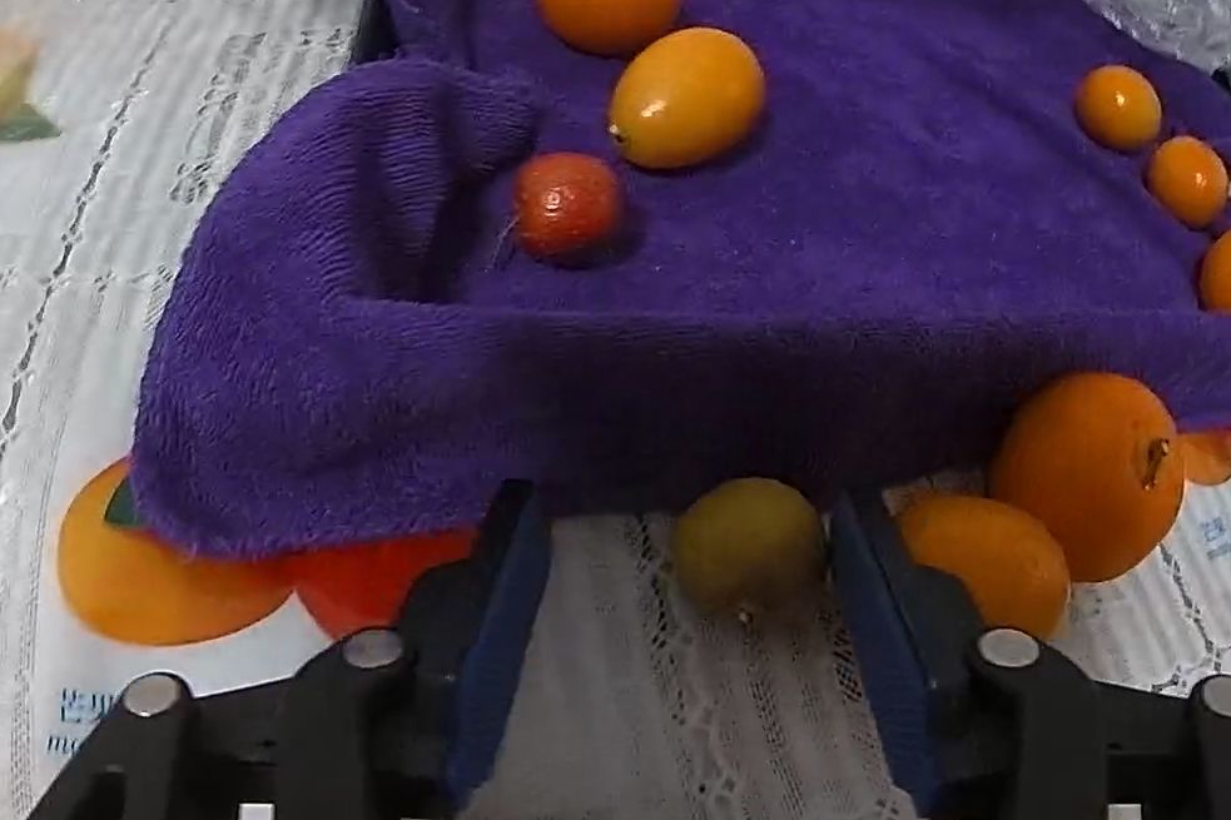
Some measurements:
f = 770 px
- Is the purple towel near (x=405, y=377)'s pixel x-coordinate less than half the image width?
A: yes
B: no
- A
- To keep a tool well away from the small dark red fruit near (x=565, y=197), on which side of the larger orange near (x=1087, y=456) should it wait, right or left in the image?
A: left
B: right
- B
- If this photo were printed on clear film and viewed from the front, would the larger orange near (x=1087, y=456) be on the left or right of the small dark red fruit near (x=565, y=197)?
A: right
B: left
- A
- With y measured downward from the top of the image, whose center has the higher y number, the small dark red fruit near (x=565, y=197) or the larger orange near (x=1087, y=456)?
A: the small dark red fruit
B: the larger orange
- B
